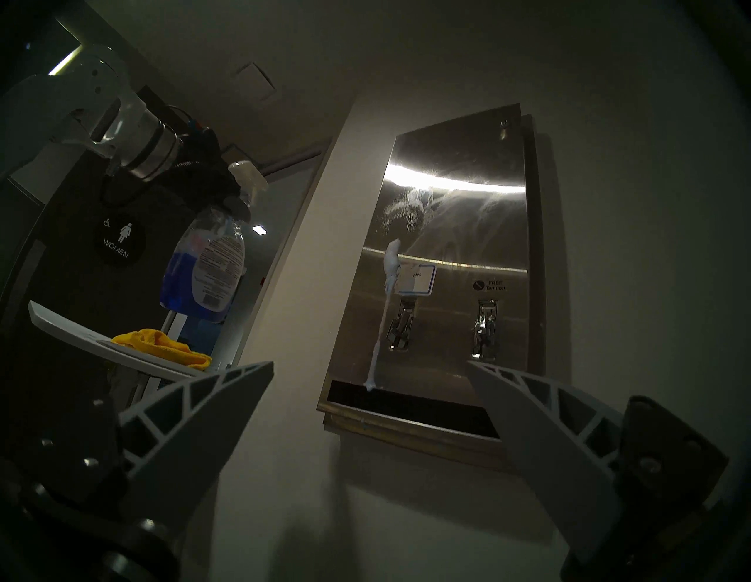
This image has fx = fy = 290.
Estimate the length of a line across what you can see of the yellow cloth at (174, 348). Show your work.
Actual size ≈ 19.3 cm
Endpoints: (125, 333), (211, 360)
Size in pixels = sqrt((211 - 125)^2 + (360 - 333)^2) = 90 px
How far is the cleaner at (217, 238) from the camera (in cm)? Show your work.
Actual size ≈ 9.0 cm
Endpoints: (188, 227), (244, 248)
Size in pixels = sqrt((244 - 188)^2 + (248 - 227)^2) = 60 px
Distance from the camera = focal length * actual size / size in pixels = 290 * 9.0 / 60 = 43.5 cm
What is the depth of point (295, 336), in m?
0.63
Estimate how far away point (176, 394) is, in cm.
7.4
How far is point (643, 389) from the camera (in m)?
0.29
